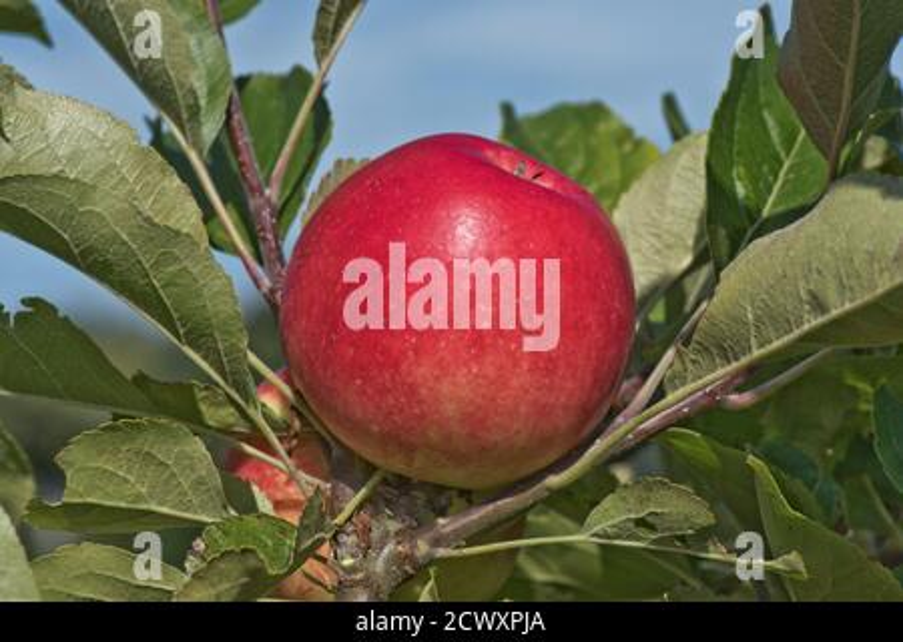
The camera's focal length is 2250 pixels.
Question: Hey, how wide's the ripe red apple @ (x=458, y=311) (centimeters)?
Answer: 7.1 cm

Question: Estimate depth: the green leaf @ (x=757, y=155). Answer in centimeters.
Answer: 53.4 cm

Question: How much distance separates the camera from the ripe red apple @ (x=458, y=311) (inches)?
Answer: 17.8 in

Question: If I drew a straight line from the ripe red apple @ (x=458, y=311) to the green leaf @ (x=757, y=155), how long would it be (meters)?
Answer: 0.115 m

